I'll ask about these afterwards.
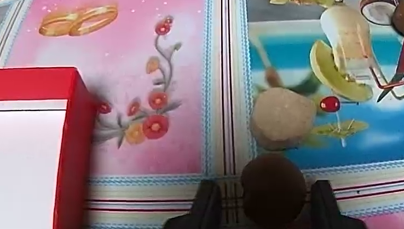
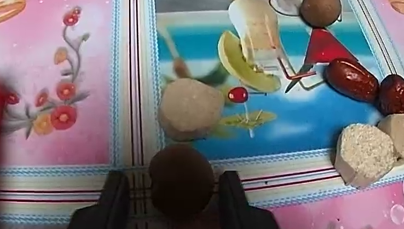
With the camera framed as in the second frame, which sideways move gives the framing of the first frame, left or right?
left
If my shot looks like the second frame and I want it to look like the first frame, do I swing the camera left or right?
left
